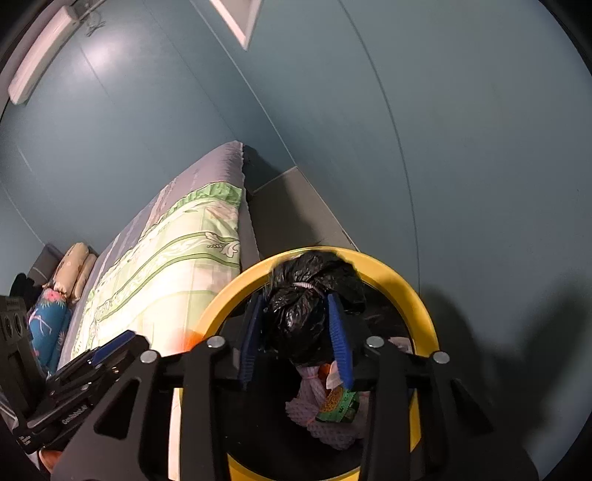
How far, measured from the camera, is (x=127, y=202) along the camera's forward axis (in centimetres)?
148.8

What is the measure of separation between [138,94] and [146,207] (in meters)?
0.869

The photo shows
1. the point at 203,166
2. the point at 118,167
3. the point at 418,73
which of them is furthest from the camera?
the point at 118,167

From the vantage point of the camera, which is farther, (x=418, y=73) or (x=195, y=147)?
(x=195, y=147)

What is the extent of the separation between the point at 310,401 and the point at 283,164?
1617 mm

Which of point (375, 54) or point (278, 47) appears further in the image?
point (278, 47)

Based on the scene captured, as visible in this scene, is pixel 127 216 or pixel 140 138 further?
pixel 127 216

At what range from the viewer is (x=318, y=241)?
1.077 m

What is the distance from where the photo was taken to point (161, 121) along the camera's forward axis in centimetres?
123.4

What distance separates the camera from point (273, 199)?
1547 millimetres

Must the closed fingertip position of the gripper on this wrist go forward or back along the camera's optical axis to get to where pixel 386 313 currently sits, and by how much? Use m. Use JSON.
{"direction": "forward", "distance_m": 0.060}

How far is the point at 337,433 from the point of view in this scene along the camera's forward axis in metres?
0.220

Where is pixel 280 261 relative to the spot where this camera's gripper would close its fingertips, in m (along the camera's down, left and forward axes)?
(-0.024, 0.010, 0.007)

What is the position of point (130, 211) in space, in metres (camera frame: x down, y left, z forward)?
(-0.239, 1.396, 1.544)

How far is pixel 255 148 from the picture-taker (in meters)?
1.552

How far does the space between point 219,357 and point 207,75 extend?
5.443 ft

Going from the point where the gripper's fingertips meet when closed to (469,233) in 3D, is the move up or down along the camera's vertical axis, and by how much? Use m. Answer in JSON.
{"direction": "up", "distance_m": 0.042}

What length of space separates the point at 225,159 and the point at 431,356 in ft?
4.089

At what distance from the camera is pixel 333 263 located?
0.132 metres

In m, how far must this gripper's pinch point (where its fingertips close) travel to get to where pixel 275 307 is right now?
0.018

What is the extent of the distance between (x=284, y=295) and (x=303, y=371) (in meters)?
0.282

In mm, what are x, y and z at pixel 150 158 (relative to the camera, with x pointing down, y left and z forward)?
(-610, 1081, 1359)

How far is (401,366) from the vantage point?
0.063m

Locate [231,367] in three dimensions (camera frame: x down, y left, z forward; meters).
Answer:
(0.044, 0.022, 0.067)

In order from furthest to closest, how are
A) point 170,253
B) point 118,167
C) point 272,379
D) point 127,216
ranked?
1. point 127,216
2. point 118,167
3. point 170,253
4. point 272,379

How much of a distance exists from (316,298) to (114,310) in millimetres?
739

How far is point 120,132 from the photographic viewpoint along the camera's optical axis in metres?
1.159
